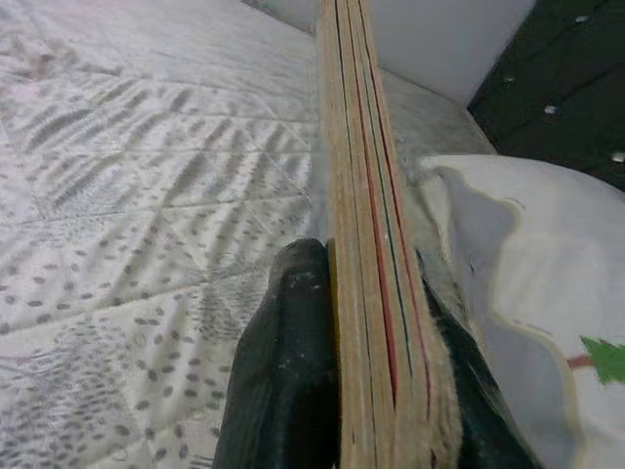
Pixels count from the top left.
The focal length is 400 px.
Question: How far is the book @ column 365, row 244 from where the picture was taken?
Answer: 7.2 cm

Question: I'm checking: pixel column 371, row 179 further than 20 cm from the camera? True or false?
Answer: False

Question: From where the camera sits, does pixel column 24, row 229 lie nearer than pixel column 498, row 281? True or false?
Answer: True

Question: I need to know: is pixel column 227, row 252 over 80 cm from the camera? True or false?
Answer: False

